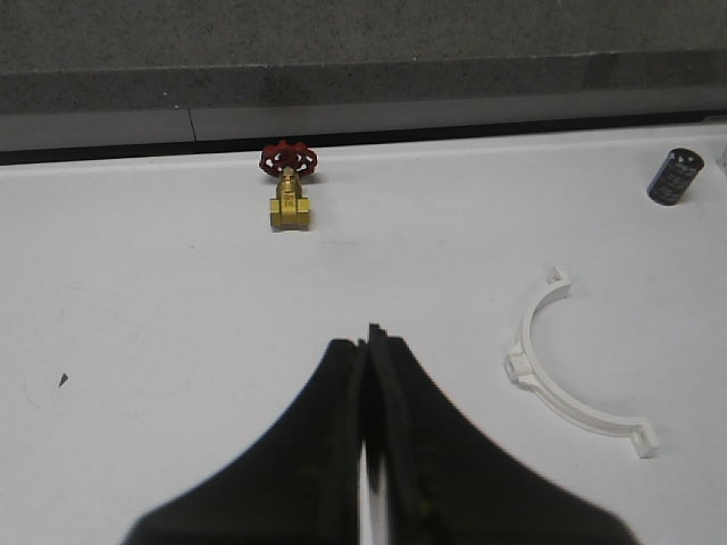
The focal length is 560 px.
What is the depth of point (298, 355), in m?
0.411
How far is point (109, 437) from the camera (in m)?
0.367
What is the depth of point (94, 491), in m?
0.345
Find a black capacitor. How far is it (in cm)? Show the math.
Location: (683, 165)
Edges: (661, 167), (687, 185)
Size in pixels = sqrt((687 - 661)^2 + (185 - 167)^2) = 32 px
True size: about 2.7 cm
Depth = focal length * true size / size in pixels = 560 * 2.7 / 32 = 47.2 cm
